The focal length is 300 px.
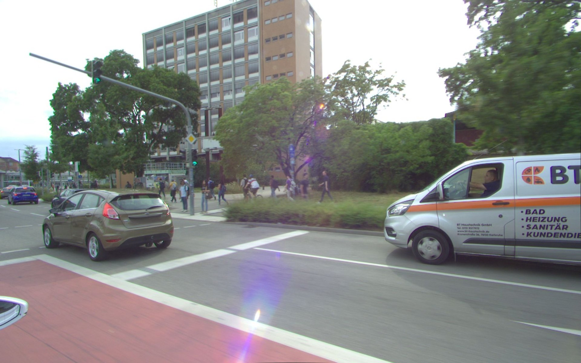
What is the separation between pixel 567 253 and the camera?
15.1ft

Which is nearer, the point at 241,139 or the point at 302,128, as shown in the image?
the point at 241,139

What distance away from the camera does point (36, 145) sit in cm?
4104

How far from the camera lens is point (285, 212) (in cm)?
1082

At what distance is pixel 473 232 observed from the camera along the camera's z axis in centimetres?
523

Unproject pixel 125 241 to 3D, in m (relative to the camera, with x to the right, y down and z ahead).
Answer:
(-3.23, 1.02, 5.79)

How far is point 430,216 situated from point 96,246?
262 inches

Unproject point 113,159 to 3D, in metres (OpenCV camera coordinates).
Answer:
(-11.62, -1.72, 19.44)

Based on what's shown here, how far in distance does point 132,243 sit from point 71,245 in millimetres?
3008

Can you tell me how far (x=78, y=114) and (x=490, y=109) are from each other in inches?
1897

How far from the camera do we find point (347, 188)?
2820 centimetres

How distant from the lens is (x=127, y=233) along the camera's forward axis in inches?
229

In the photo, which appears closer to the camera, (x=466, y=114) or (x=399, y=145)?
(x=466, y=114)

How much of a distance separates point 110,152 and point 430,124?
24.4m

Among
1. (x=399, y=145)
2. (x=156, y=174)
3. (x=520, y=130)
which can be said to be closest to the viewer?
(x=520, y=130)

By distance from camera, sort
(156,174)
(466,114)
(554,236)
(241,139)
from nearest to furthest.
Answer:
(554,236) → (466,114) → (241,139) → (156,174)

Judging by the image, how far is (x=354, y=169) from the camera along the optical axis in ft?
84.7

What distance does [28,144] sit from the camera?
4078 cm

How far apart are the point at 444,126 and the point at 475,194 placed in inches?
874

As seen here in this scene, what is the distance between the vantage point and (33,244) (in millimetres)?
7880

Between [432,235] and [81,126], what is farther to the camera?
[81,126]

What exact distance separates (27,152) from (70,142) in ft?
19.7

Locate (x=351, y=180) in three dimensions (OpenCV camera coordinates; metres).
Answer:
(5.27, -0.58, 26.01)
